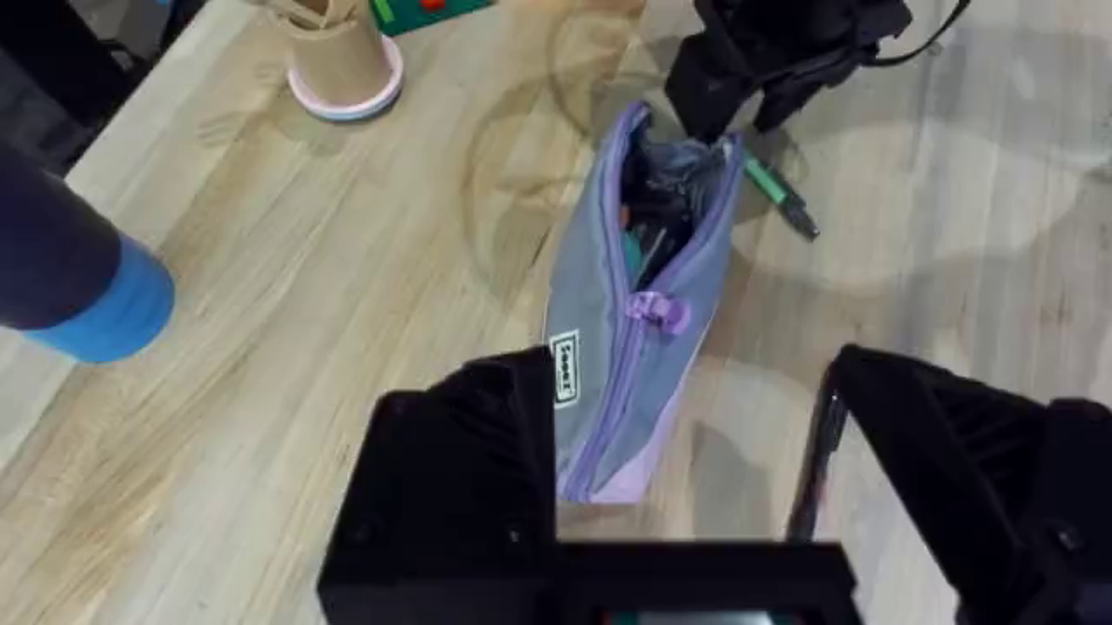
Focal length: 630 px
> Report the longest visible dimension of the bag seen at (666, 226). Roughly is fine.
9 in
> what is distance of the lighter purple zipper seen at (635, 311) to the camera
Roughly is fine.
12 in
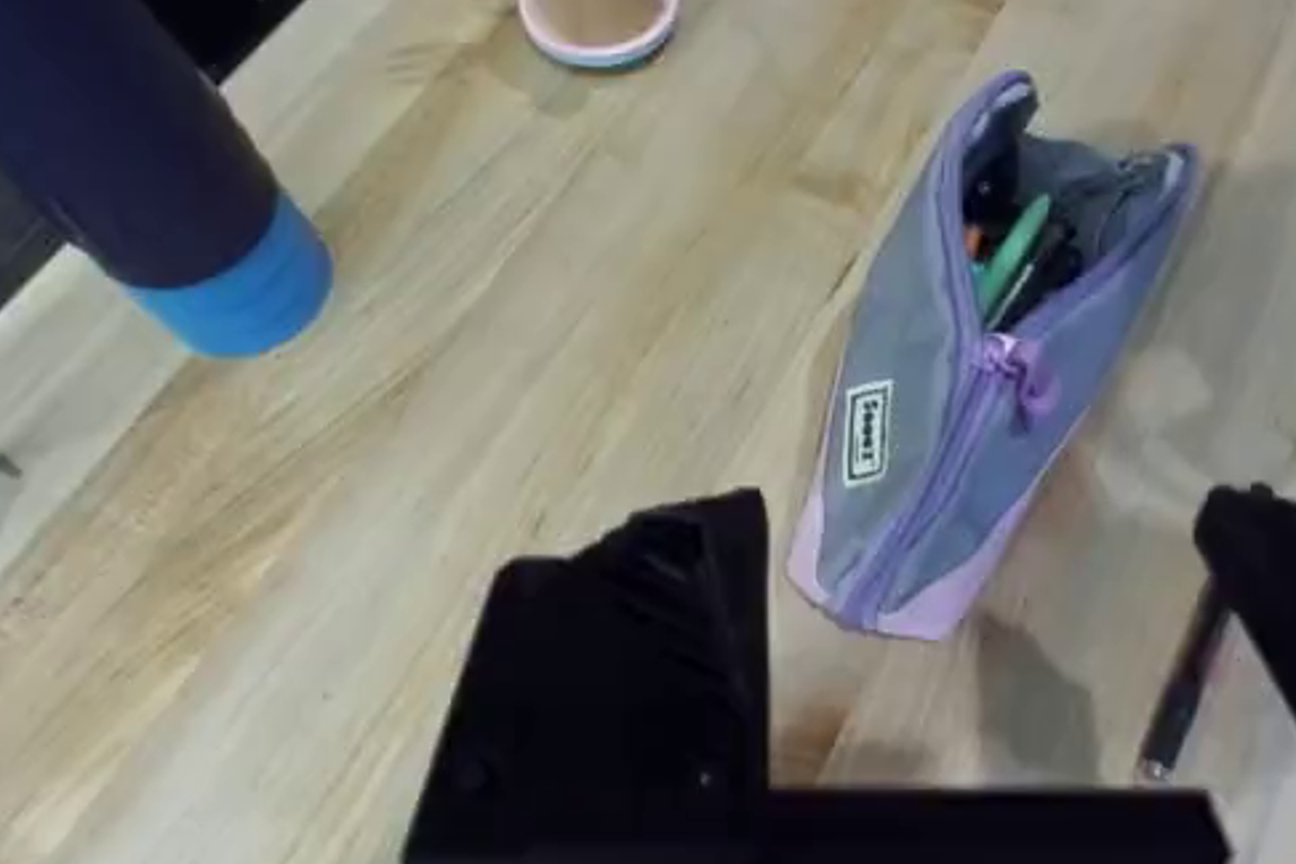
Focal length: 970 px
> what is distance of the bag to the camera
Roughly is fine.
13 in
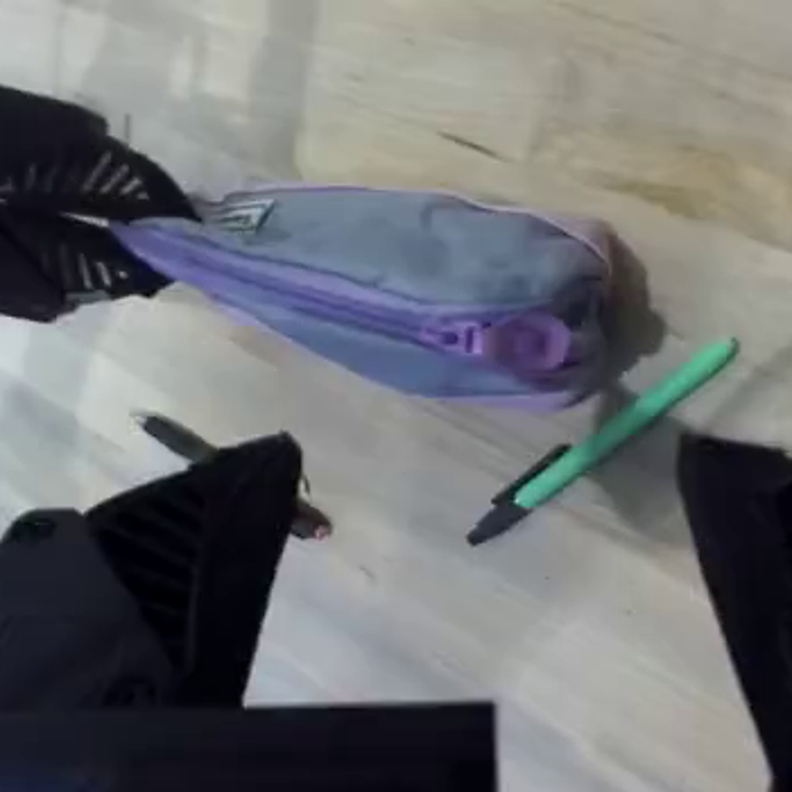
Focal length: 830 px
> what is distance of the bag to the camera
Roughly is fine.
11 in
